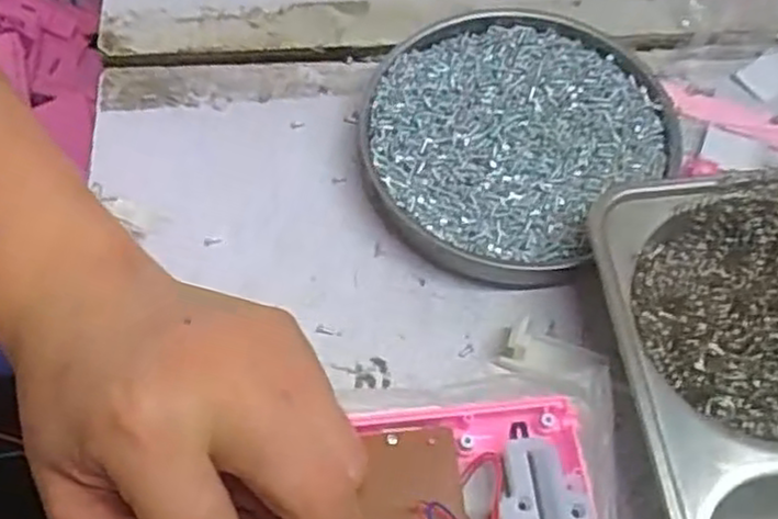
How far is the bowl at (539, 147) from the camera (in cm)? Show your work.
Edges: (360, 147), (682, 149)
Real size ≈ 14.4 cm
Apparent size = √((682 − 360)² + (149 − 147)²) = 322 px
Focal length ≈ 800 px
Distance from the camera = focal length × real size ÷ apparent size = 800 × 14.4 ÷ 322 = 35.8 cm
